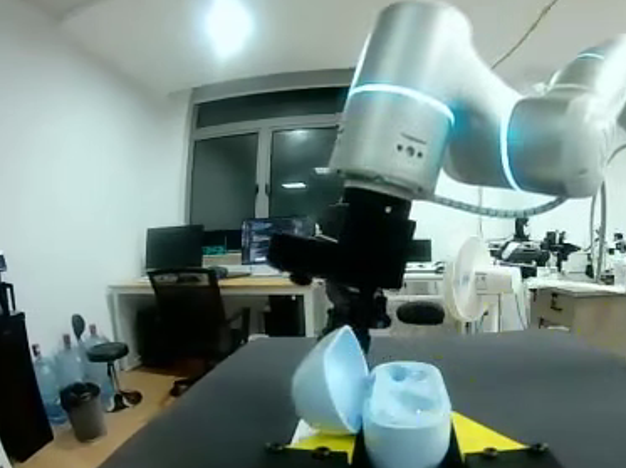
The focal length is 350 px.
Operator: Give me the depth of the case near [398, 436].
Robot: Roughly 0.08 m.
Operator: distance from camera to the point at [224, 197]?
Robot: About 3.12 m from the camera.
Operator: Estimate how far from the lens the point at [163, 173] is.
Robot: It's 2.99 m away.
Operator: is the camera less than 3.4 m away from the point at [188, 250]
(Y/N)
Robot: Y.
